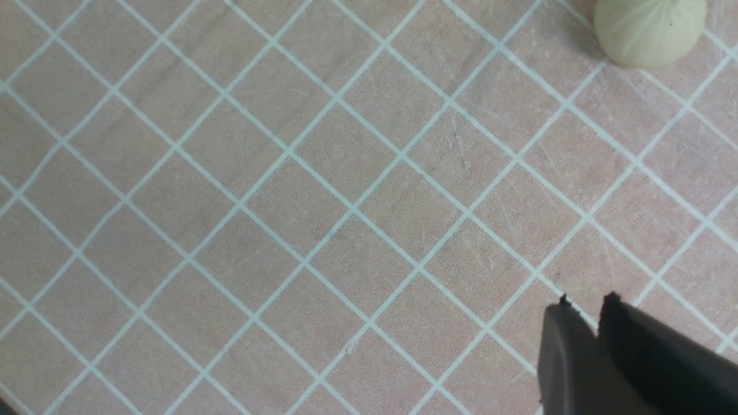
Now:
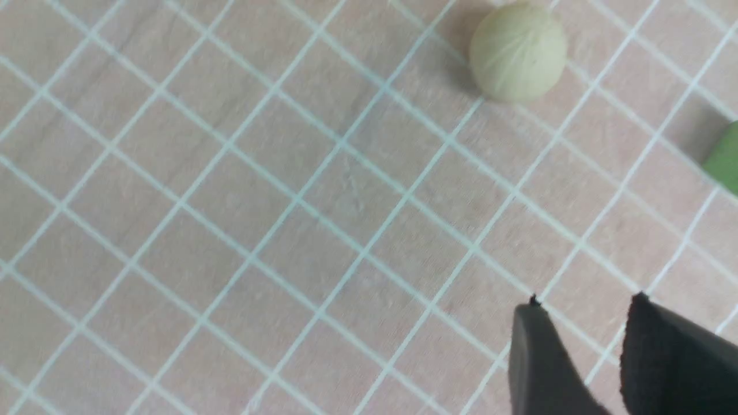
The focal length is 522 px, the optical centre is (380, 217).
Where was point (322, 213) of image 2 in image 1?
[426, 170]
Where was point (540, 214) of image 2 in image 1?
[662, 187]
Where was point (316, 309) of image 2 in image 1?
[415, 264]
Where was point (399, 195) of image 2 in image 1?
[508, 157]
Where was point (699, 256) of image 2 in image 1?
out of view
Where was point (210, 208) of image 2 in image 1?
[317, 158]
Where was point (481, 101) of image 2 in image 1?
[603, 65]
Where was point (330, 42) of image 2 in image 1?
out of view
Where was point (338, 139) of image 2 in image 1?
[446, 98]
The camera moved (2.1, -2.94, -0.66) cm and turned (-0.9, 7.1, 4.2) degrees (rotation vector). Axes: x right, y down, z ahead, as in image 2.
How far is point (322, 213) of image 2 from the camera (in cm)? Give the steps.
In image 1: (426, 170)
Lens distortion: small
Without the rotation = (426, 170) rotated by (0.9, -7.1, -4.2) degrees = (357, 161)
Shift in y = 161 - 213 = -52 px
Pixels from centre = 161 - 217 = -56 px
Depth = (focal length * move down - pixels from centre * move ahead) / shift = (522 * (-2.94) - (-56) * (-0.66)) / (-52) = (-1534.68 - 36.96) / (-52) = -1571.64 / (-52) = 30.2 cm
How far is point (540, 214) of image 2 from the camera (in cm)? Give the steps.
In image 1: (662, 187)
Lens distortion: small
Without the rotation = (662, 187) rotated by (0.9, -7.1, -4.2) degrees = (581, 163)
Shift in y = 163 - 214 = -51 px
Pixels from centre = 163 - 217 = -54 px
Depth = (focal length * move down - pixels from centre * move ahead) / shift = (522 * (-2.94) - (-54) * (-0.66)) / (-51) = (-1534.68 - 35.64) / (-51) = -1570.32 / (-51) = 30.8 cm
